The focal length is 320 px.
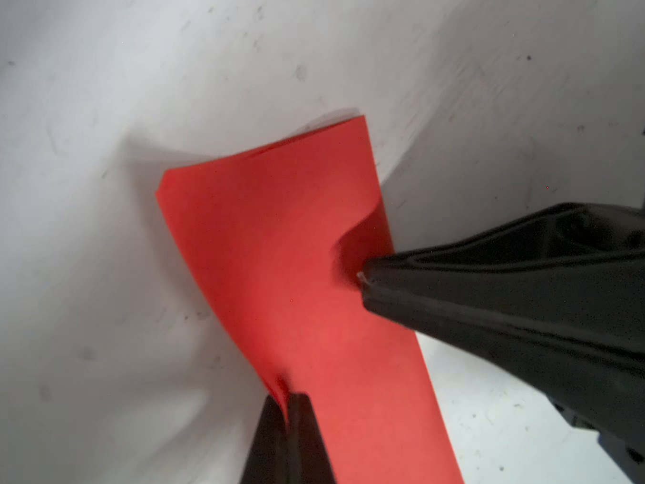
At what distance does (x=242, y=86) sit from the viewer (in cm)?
8.2

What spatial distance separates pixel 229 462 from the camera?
0.340ft

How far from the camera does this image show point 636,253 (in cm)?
7.4

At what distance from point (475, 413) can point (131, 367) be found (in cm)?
12.6

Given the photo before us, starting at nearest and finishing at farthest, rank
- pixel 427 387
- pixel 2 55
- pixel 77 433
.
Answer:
pixel 2 55 → pixel 77 433 → pixel 427 387

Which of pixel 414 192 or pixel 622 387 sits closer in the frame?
pixel 622 387

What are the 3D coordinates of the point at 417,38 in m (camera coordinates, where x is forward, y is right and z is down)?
(0.098, 0.028, -0.058)

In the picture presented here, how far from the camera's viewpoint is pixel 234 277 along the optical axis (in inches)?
3.62

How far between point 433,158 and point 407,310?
0.048m

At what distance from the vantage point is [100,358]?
0.274 ft

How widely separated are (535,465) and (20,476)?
0.188m

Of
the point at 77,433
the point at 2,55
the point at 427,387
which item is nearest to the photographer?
the point at 2,55

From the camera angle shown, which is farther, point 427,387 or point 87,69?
point 427,387

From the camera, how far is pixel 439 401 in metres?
0.128

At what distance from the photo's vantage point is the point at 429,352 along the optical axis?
12.3 cm

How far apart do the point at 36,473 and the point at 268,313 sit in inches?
2.93

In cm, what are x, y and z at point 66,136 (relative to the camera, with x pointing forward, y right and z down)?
(7.0, -6.2, -2.4)

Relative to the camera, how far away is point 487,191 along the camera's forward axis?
0.117m

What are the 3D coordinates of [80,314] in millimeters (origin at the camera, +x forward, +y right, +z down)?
(80, -64, 18)

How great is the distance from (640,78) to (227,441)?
0.639 feet

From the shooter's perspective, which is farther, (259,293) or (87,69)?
(259,293)

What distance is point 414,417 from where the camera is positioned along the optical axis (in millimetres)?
124

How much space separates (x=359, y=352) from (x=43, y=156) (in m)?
0.104
